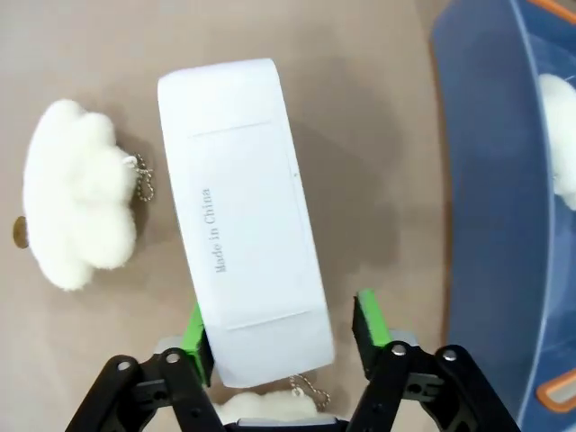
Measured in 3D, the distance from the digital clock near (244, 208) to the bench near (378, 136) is 11.3 cm.
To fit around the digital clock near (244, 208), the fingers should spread 4.8 cm.
